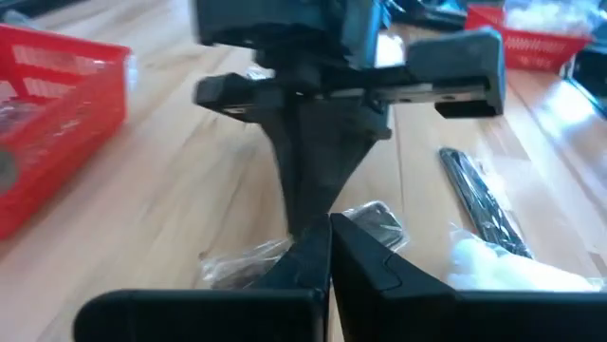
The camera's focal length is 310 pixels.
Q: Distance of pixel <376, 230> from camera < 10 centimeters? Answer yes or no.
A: no
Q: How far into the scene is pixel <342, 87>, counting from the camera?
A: 15.8 centimeters
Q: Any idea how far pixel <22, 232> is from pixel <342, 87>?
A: 19.5 centimeters
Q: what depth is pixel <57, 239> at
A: 17.1 centimeters
